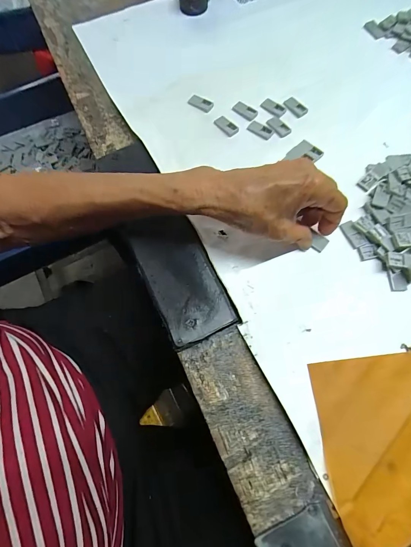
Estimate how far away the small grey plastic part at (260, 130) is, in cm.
33.4
